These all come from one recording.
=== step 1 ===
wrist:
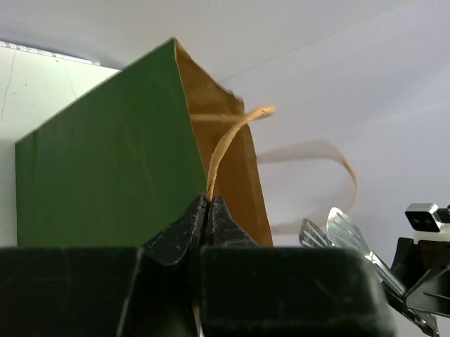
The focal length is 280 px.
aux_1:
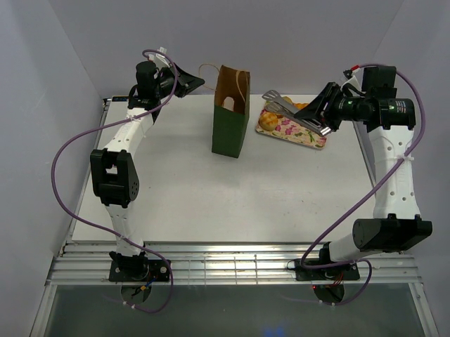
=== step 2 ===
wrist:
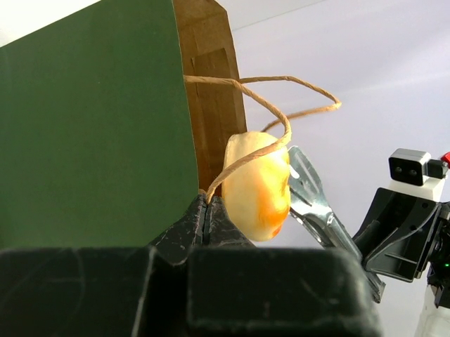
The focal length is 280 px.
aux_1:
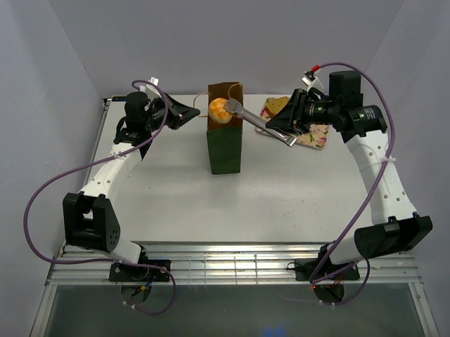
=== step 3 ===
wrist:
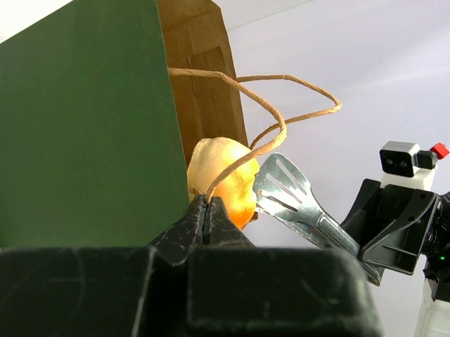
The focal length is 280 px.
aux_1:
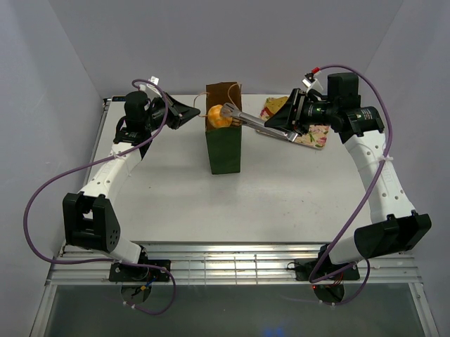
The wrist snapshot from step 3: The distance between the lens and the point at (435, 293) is 0.39m.
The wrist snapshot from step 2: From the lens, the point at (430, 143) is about 0.66m away.
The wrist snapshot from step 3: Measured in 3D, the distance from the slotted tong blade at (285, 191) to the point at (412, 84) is 0.62m.
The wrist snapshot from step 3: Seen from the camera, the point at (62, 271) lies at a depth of 0.03m.
